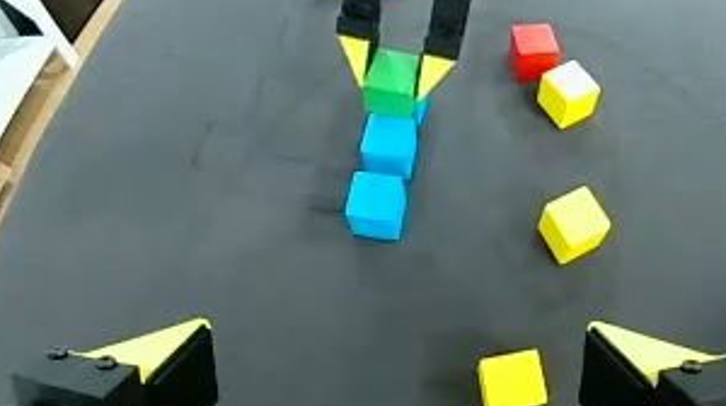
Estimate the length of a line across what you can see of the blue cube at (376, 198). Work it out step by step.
Actual span ≈ 3.9 cm
Opposite edges: (371, 238), (380, 176)
Span in the image = √((380 − 371)² + (238 − 176)²) = 63 px
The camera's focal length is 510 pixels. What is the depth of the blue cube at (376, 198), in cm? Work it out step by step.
Distance = focal length × actual span ÷ span in the image = 510 × 3.9 ÷ 63 = 31.6 cm
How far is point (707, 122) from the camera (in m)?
0.34
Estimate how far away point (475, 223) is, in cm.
31.9
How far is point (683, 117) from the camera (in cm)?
34.7
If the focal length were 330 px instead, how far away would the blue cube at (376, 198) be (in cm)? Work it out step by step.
Distance = focal length × actual span ÷ span in the image = 330 × 3.9 ÷ 63 = 20.4 cm
